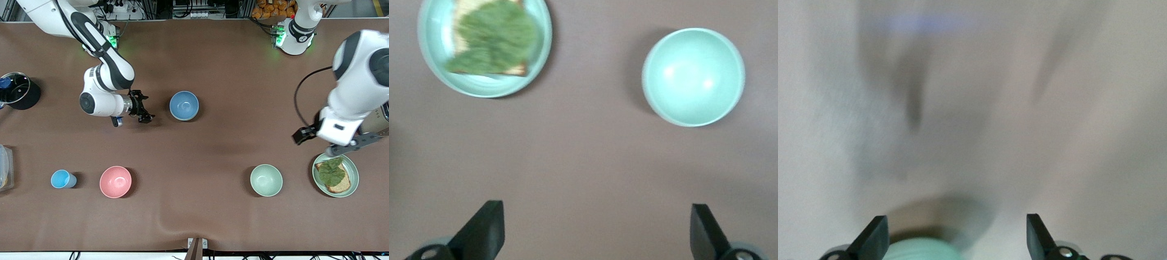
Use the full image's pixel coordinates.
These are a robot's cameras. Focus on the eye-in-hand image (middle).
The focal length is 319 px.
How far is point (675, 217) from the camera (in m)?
0.51
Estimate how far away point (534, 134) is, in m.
0.51
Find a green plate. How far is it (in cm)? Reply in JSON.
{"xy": [431, 23], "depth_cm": 48.2}
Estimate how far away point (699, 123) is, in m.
0.44
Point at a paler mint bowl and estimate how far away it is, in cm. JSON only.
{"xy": [693, 75], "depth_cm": 48.2}
